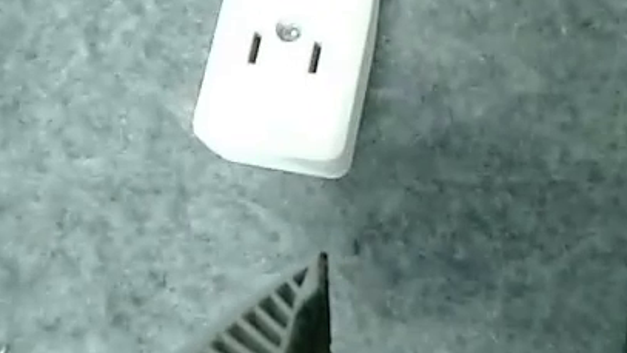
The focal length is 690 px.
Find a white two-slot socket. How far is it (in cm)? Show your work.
Location: (288, 67)
Endpoints: (219, 15), (373, 48)
Apparent span = sqrt((373 - 219)^2 + (48 - 15)^2) = 157 px
True span ≈ 3.1 cm
Depth = focal length * true span / apparent span = 690 * 3.1 / 157 = 13.6 cm
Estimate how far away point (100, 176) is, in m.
0.156
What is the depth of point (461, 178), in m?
0.153
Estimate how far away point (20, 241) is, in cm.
15.6
